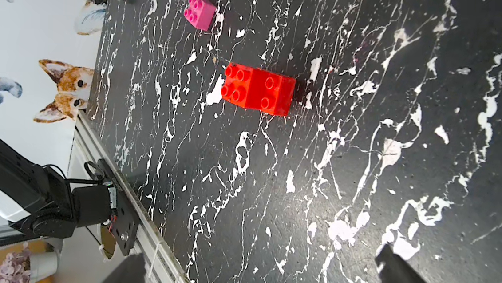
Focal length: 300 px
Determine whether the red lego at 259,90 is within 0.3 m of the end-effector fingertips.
yes

